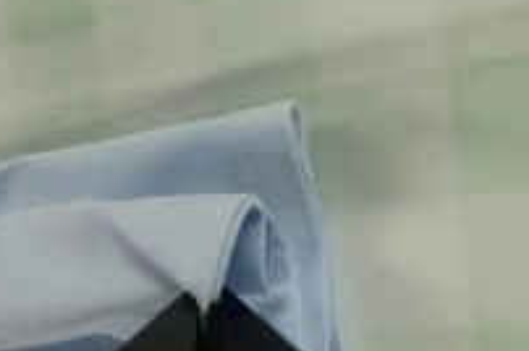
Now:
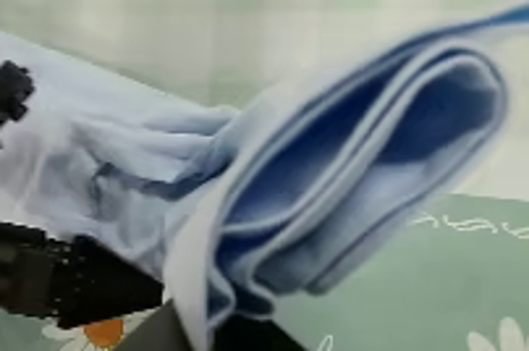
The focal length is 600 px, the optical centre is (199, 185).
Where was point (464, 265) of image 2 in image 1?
out of view
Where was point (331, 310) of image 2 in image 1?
out of view
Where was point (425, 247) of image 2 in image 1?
out of view
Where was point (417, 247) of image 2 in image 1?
out of view
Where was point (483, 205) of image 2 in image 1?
out of view
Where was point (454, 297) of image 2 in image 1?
out of view
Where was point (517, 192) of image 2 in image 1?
out of view
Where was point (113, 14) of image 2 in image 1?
out of view
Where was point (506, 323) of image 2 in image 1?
out of view
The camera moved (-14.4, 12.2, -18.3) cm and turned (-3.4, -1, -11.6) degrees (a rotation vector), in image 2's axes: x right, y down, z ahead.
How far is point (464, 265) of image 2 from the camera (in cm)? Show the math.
Same point in image 1: out of view, so can't triangulate
Estimated depth ≈ 38.4 cm
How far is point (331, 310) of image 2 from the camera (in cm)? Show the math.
Same point in image 1: out of view, so can't triangulate
Estimated depth ≈ 41.6 cm
